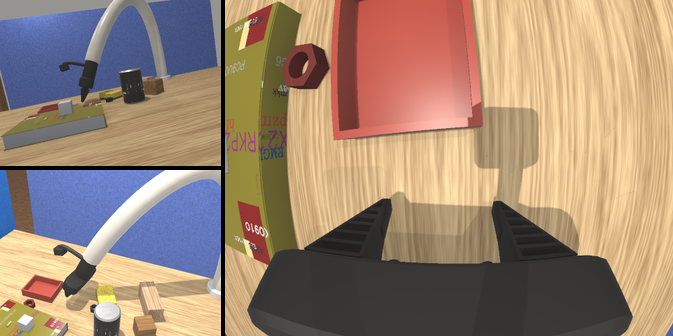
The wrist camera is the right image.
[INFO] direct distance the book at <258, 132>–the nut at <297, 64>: 6.1 centimetres
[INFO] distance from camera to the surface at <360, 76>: 14.4 centimetres
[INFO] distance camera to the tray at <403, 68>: 14.0 centimetres
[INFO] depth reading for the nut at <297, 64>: 14.2 centimetres
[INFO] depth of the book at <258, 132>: 12.8 centimetres
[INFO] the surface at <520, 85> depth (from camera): 13.8 centimetres
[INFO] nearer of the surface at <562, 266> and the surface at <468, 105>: the surface at <562, 266>
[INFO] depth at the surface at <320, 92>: 15.1 centimetres
